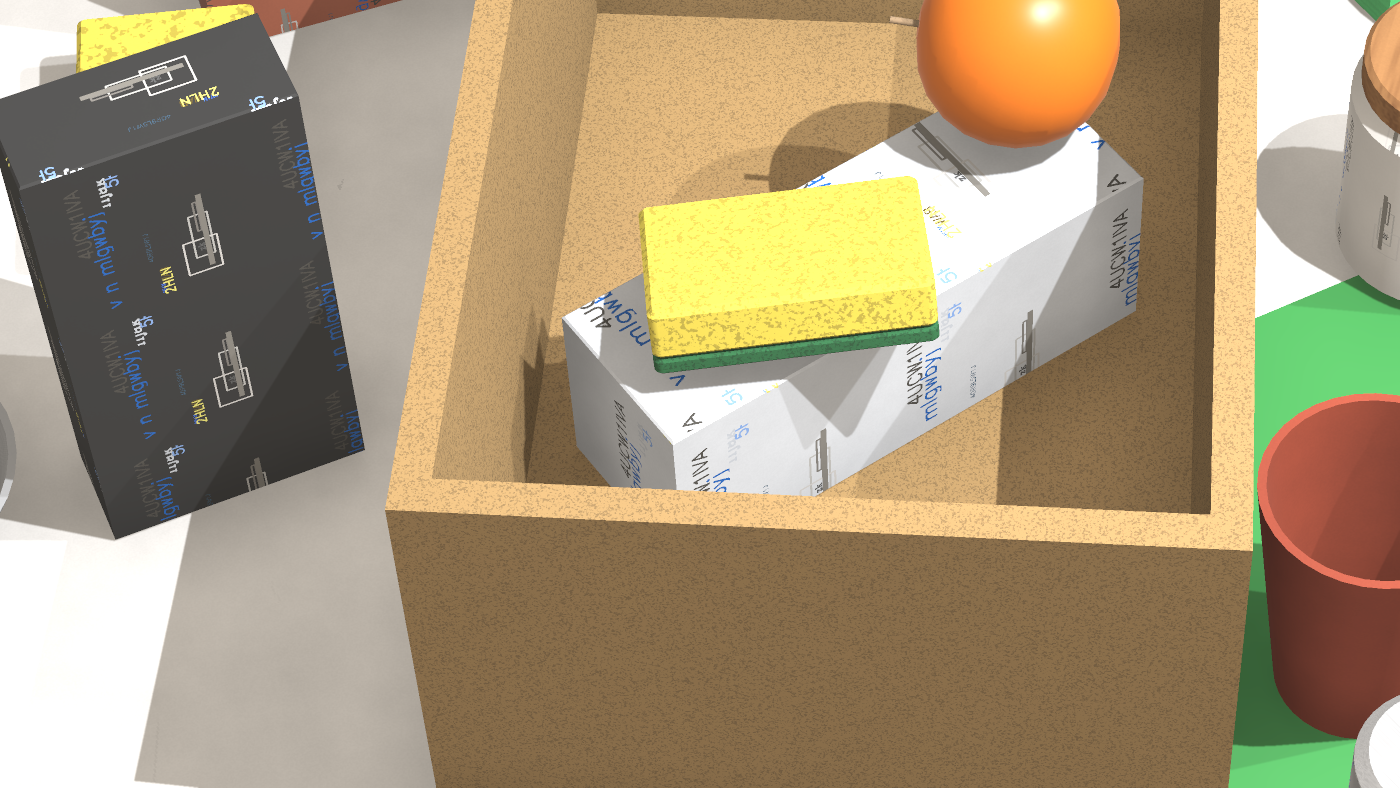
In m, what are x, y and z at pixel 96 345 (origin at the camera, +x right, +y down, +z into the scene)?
(-0.202, -0.016, 1.330)

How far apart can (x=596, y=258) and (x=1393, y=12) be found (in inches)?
12.00

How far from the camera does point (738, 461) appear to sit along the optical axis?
1358 mm

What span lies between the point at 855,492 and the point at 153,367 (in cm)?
25.0

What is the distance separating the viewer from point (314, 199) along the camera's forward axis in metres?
1.321

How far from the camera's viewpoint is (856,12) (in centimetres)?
154.0

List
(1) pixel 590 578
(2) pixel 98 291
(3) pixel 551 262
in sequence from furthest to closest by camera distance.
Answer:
(3) pixel 551 262
(2) pixel 98 291
(1) pixel 590 578

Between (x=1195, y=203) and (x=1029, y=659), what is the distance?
304 mm

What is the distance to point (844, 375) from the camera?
53.58 inches

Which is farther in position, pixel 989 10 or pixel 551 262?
pixel 551 262

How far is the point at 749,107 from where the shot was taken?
59.82 inches

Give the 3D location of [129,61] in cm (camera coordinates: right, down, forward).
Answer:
(-18.6, -10.8, 129.4)

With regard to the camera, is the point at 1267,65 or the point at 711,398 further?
the point at 1267,65

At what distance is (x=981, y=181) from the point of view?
4.567ft

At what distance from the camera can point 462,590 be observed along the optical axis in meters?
1.229

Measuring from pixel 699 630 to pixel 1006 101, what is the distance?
0.235m

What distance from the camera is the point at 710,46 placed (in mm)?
1540
